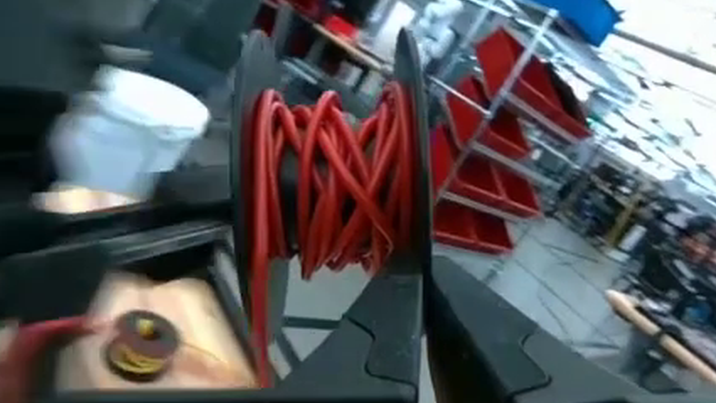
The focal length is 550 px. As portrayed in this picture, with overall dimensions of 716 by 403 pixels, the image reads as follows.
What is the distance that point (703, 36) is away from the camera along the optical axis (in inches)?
156.18

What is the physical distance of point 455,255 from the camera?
360.8 centimetres

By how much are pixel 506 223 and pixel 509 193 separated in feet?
0.875

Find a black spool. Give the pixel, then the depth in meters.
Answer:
[327,179], 0.110 meters

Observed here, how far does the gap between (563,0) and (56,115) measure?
123.79 inches

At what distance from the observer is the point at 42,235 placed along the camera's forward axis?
0.162 meters

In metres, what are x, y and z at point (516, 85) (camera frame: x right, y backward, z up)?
(0.884, -3.003, 0.650)

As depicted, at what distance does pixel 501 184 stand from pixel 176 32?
214.6cm

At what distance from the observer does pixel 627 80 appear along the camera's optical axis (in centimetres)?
454.0

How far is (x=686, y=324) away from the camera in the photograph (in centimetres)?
226.8

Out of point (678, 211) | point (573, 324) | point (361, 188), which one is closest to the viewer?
point (361, 188)

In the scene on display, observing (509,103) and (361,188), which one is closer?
(361,188)

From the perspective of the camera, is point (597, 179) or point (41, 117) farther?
point (597, 179)

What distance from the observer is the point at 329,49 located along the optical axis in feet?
12.915

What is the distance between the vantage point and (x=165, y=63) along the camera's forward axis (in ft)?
8.933

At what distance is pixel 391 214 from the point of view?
0.110m

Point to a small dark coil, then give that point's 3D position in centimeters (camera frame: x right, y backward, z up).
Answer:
(140, 343), at (-21.0, -53.7, -13.6)

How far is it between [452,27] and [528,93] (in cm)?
66.5

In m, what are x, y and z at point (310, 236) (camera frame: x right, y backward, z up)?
(-0.009, -0.111, -0.007)
